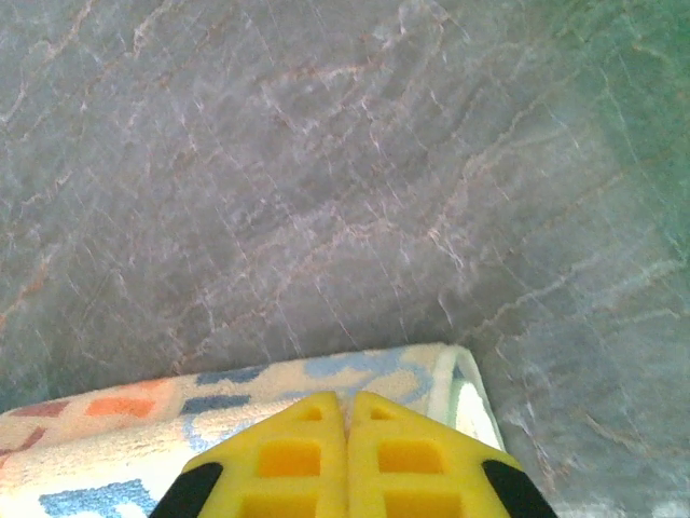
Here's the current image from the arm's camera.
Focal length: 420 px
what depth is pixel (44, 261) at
about 24.9 cm
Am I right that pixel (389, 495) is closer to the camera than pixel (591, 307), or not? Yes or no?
yes
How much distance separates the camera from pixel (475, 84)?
about 15.1 cm
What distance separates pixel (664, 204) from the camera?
about 13.1 cm
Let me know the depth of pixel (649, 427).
about 13.6 cm
